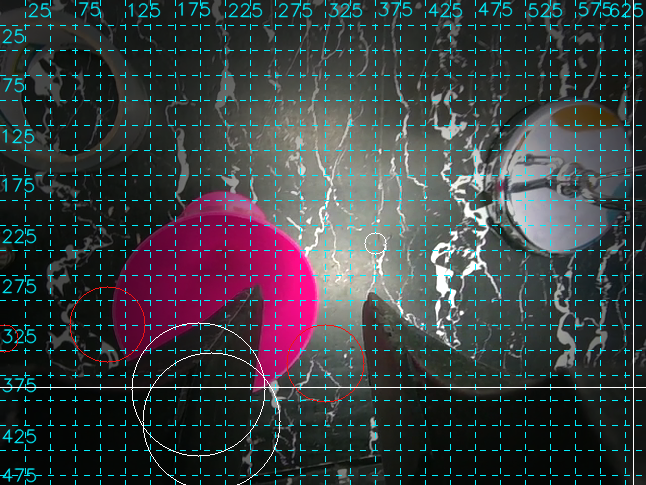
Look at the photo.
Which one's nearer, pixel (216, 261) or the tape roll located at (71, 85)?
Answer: It looks like pixel (216, 261) is nearer.
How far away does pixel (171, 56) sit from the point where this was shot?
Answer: Estimated at 0.287m.
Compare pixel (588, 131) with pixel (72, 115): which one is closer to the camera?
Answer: Pixel (72, 115), it seems.
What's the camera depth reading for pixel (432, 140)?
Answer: Maybe 0.340m.
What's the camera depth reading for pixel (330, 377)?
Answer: 0.365m.
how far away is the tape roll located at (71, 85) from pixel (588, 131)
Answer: That's roughly 0.420m.
